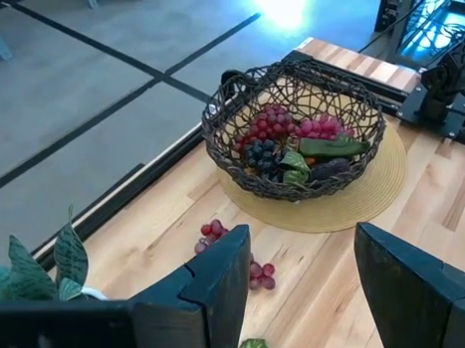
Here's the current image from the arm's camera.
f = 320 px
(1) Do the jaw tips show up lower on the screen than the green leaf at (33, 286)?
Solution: no
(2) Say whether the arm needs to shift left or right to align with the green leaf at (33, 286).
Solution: left
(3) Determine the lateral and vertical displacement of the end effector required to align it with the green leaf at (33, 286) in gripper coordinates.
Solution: left by 24.4 cm and down by 14.7 cm
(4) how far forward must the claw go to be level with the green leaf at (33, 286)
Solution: 16.0 cm
